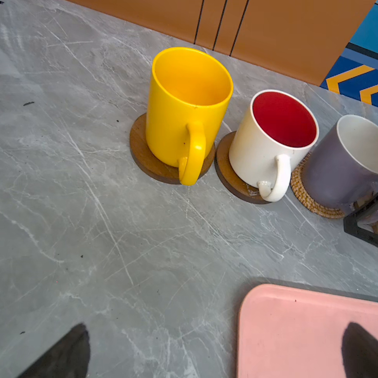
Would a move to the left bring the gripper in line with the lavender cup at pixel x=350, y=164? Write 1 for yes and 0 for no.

0

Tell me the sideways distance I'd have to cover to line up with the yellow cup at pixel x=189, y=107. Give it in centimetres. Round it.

left by 2

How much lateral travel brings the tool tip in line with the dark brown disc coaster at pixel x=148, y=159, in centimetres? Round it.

left by 8

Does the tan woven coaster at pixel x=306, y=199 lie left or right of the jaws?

right

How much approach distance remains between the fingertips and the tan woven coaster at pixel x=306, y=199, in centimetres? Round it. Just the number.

25

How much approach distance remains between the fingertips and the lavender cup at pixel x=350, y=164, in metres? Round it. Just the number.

0.21

